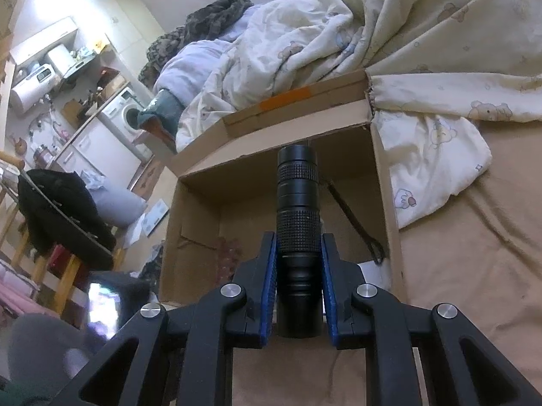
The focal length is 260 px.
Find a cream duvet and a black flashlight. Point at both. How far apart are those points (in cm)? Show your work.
Cream duvet: at (430, 20), depth ≈ 34.5 cm
Black flashlight: at (298, 242), depth ≈ 11.0 cm
Offset in the image plane ≈ 36.3 cm
Depth offset = 34.5 − 11.0 = 23.5 cm
Total distance = √(offset in the image plane² + depth offset²) = √(36.3² + 23.5²) = 43.2 cm
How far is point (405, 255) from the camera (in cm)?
27.6
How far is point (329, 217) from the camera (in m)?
0.34
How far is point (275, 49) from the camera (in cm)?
47.0
